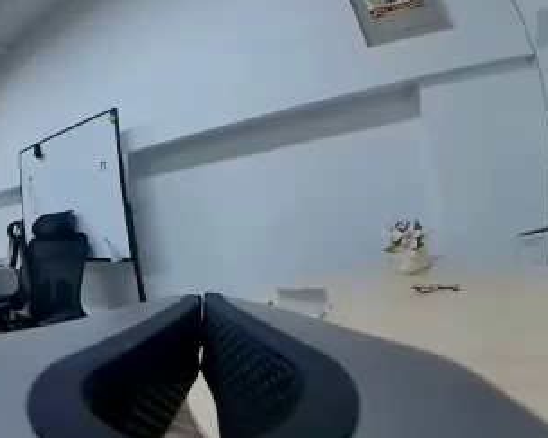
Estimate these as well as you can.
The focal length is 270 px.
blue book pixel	not in view
can see the small flower pot	yes
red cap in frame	no
